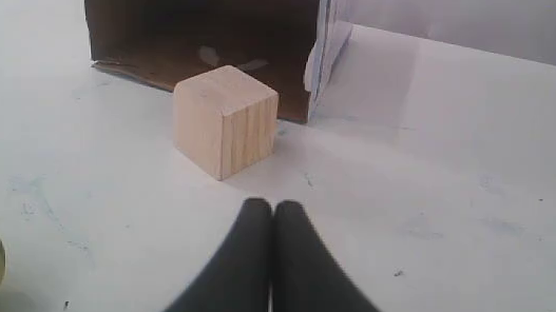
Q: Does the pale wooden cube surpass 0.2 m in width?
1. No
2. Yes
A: 1
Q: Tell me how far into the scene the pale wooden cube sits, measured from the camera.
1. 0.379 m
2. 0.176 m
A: 1
